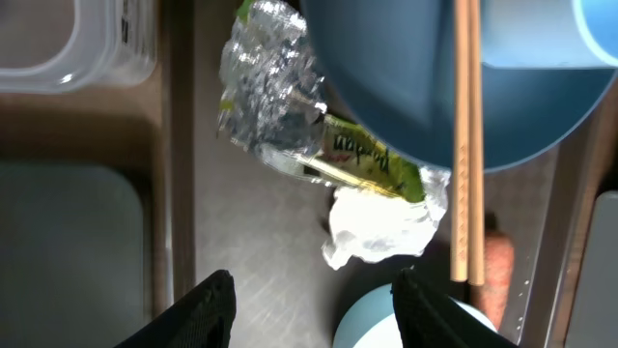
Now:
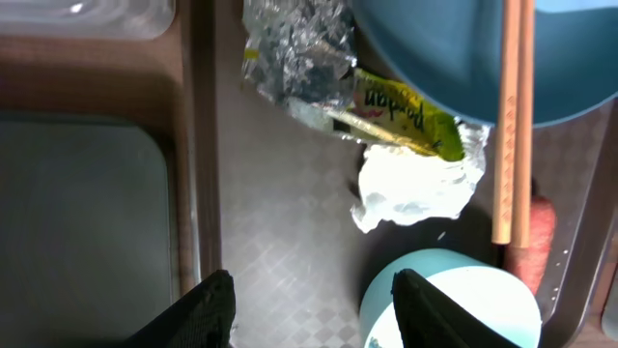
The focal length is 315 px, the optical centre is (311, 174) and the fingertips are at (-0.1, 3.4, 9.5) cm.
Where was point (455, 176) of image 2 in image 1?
[419, 215]
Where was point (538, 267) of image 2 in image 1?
[500, 298]
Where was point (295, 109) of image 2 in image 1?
[268, 155]
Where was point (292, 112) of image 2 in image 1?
[264, 157]
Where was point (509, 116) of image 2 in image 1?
[462, 163]
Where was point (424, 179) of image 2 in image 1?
[389, 218]
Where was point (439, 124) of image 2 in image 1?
[403, 166]
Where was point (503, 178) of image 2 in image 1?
[459, 219]
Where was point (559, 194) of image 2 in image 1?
[517, 229]
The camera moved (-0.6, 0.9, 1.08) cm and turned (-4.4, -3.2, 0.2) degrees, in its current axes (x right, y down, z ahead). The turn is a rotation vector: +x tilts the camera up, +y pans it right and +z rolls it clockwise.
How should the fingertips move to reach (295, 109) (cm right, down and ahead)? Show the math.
In image 1: (268, 155)
Lens distortion: small
Without the rotation = (268, 155) rotated by (4.4, 3.2, -0.2) degrees = (285, 131)
Shift in y = 131 - 109 = 22 px
Pixels from centre = 131 - 174 = -43 px
Depth = (focal length * move down - pixels from centre * move ahead) / shift = (315 * 0.9 - (-43) * 1.08) / 22 = (283.5 - (-46.44)) / 22 = 329.94 / 22 = 15.0 cm
Right of the camera = (x - centre x) * depth / focal length = (295 - 311) * 15.0 / 315 = -0.8 cm
Down from the camera = (y - centre y) * depth / focal length = (109 - 174) * 15.0 / 315 = -3.1 cm
Offset = (right, down, depth) - fingertips = (-0.8, -3.1, 15.0) - (-0.1, 3.4, 9.5) = (-0.7, -6.5, 5.5) cm
Would closing now pinch that exact spot? no
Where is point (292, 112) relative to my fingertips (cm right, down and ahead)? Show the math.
In image 1: (264, 157)
Lens distortion: small
Without the rotation = (264, 157) rotated by (4.4, 3.2, -0.2) degrees = (281, 133)
Shift in y = 133 - 112 = 21 px
Pixels from centre = 133 - 174 = -41 px
Depth = (focal length * move down - pixels from centre * move ahead) / shift = (315 * 0.9 - (-41) * 1.08) / 21 = (283.5 - (-44.28)) / 21 = 327.78 / 21 = 15.6 cm
Right of the camera = (x - centre x) * depth / focal length = (292 - 311) * 15.6 / 315 = -0.9 cm
Down from the camera = (y - centre y) * depth / focal length = (112 - 174) * 15.6 / 315 = -3.1 cm
Offset = (right, down, depth) - fingertips = (-0.9, -3.1, 15.6) - (-0.1, 3.4, 9.5) = (-0.8, -6.5, 6.1) cm
Would closing now pinch that exact spot? no
